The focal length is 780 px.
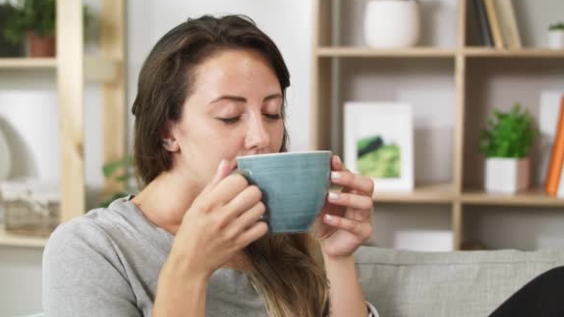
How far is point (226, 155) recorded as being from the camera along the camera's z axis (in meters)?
1.12

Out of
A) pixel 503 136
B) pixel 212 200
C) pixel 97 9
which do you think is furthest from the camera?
pixel 97 9

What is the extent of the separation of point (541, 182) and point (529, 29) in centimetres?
52

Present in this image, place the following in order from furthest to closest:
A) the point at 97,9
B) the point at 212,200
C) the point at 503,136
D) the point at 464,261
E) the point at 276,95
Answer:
the point at 97,9, the point at 503,136, the point at 464,261, the point at 276,95, the point at 212,200

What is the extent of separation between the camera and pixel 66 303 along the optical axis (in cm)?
106

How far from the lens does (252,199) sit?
34.9 inches

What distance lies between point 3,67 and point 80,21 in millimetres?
622

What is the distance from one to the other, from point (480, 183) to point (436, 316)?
1403 millimetres

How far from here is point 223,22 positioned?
4.11ft

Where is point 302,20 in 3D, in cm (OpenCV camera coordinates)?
(8, -49, 279)

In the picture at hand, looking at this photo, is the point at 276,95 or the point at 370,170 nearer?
the point at 276,95

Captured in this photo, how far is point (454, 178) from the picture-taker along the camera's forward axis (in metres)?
2.49

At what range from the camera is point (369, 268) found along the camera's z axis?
4.77 ft

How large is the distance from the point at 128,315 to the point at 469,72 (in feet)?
6.13

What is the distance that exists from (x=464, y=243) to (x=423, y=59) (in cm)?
65

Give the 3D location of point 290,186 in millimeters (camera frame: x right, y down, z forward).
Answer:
(9, 32, 882)

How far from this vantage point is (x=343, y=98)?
2762 mm

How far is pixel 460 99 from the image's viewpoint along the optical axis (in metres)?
2.40

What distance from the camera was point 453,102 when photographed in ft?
8.81

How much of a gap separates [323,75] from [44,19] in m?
0.99

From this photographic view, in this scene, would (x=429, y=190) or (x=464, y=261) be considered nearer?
(x=464, y=261)

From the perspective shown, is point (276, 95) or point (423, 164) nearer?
point (276, 95)

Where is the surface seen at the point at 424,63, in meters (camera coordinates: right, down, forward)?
(0.50, -0.33, 2.71)
